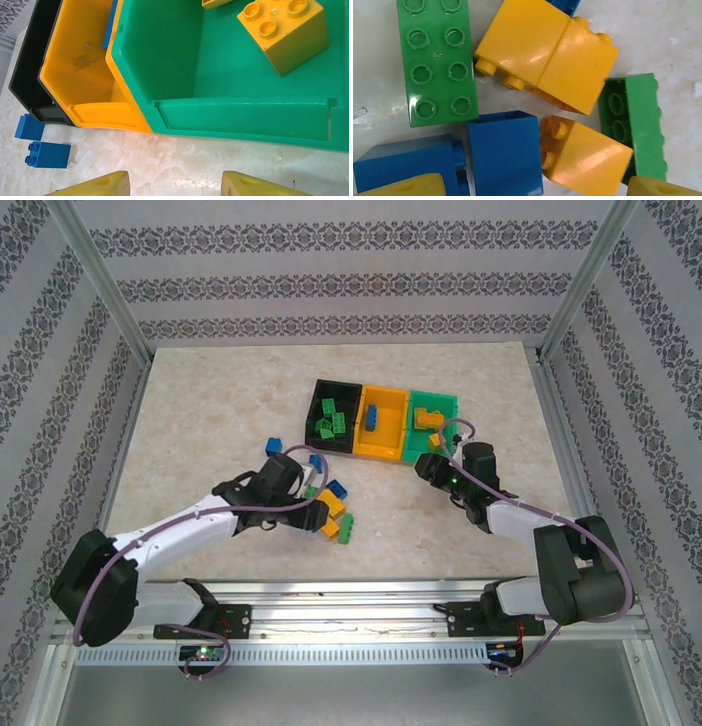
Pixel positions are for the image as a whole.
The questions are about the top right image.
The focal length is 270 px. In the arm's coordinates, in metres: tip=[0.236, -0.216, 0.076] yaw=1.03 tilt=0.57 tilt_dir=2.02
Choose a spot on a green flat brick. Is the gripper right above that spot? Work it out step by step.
Green flat brick: pixel (435, 55)
Where the gripper would land: (512, 164)
Error right in the image ≈ -0.033 m
Error up in the image ≈ 0.049 m
Image right, in the arm's axes = (cos(yaw), sin(yaw)) = (cos(1.03), sin(1.03)) = (0.515, 0.857)
Image up, in the arm's axes = (-sin(yaw), cos(yaw)) = (-0.857, 0.515)
Move = error right × image right + error up × image up = -0.033 × (0.515, 0.857) + 0.049 × (-0.857, 0.515) = (-0.059, -0.003) m
Goal = tip + move = (0.236, -0.216) + (-0.059, -0.003) = (0.177, -0.219) m
Distance to move = √((-0.059)² + (-0.003)²) = 0.059 m
Lined up (within 0.02 m)? 0.059 ≥ 0.02, so no
